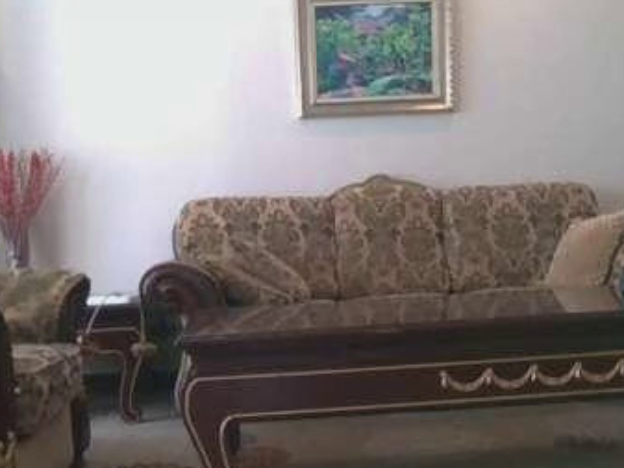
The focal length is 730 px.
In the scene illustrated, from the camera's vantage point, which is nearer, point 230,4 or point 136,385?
point 136,385

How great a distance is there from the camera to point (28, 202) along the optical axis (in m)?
3.51

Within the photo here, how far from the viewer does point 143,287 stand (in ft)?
9.03

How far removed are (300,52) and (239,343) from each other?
8.043 ft

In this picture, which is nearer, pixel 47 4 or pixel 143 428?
pixel 143 428

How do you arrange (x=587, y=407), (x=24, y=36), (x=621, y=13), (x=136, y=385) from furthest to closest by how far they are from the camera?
(x=621, y=13) → (x=24, y=36) → (x=136, y=385) → (x=587, y=407)

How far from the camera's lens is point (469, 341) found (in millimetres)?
1701

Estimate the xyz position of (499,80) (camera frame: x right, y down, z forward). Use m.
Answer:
(0.940, -0.766, 3.897)

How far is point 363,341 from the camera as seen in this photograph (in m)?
1.66

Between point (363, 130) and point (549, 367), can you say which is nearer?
point (549, 367)

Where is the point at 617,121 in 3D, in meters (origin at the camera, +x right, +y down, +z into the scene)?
(1.560, -0.566, 3.951)

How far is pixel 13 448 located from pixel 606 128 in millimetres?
3395

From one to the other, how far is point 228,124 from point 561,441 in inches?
87.18

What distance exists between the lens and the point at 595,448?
231.0cm

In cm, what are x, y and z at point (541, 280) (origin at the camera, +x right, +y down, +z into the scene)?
(107.4, 22.6, 350.7)

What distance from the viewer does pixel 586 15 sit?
155.59 inches

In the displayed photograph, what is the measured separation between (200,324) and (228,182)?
1.95 metres

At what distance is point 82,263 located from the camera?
11.889 feet

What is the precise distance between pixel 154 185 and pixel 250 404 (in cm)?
224.9

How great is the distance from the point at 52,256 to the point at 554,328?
257.4 cm

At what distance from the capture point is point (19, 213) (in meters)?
3.46

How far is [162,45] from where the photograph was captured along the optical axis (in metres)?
3.72

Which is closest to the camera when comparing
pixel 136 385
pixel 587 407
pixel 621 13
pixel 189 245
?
pixel 587 407
